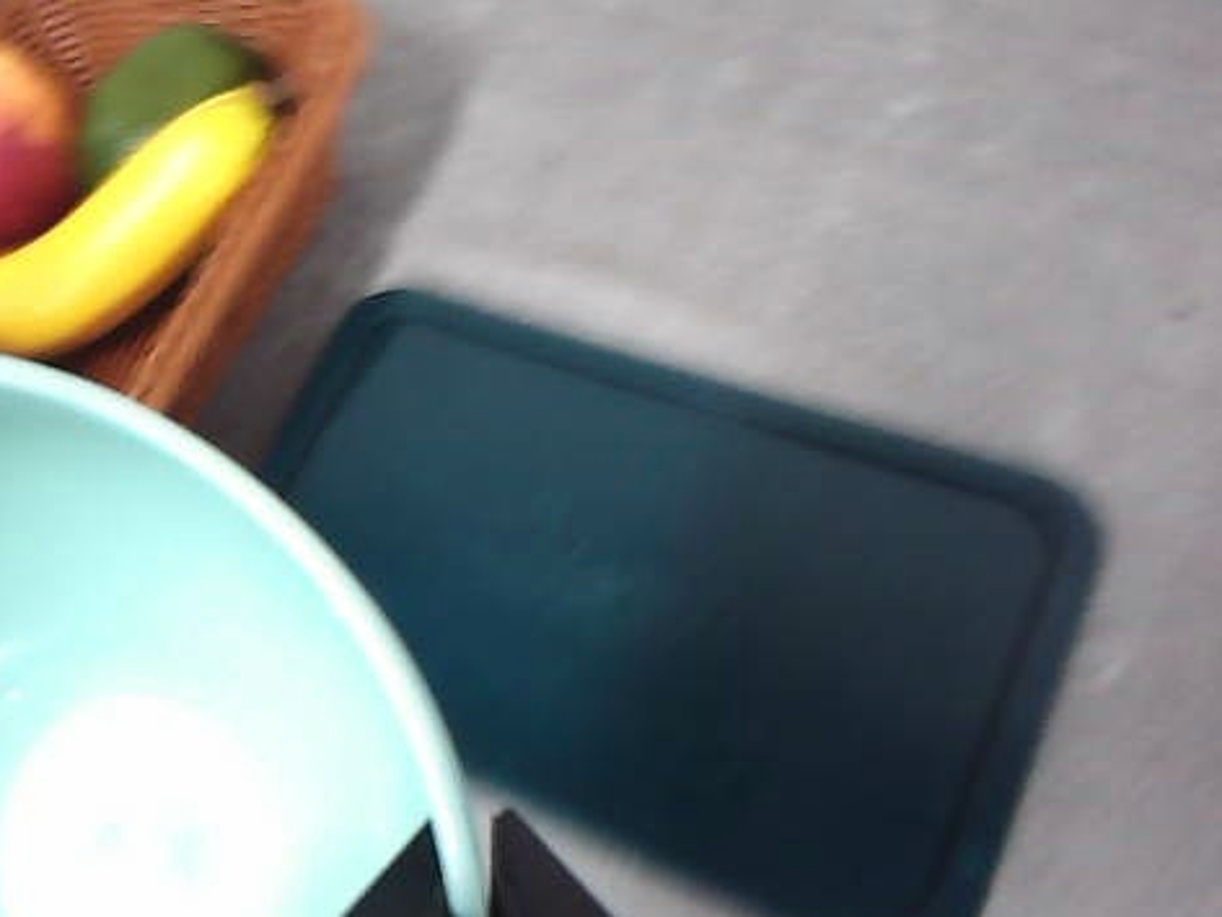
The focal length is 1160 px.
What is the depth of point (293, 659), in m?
0.149
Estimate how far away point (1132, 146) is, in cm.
40.3
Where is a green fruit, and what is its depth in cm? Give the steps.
Pixel: (166, 84)
Edge pixels: (80, 138), (232, 39)
Span in the image = √((232 - 80)² + (138 - 39)²) = 181 px
Actual span ≈ 6.5 cm
Distance from the camera = focal length · actual span / span in the image = 1160 · 6.5 / 181 = 41.7 cm
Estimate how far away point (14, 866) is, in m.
0.166
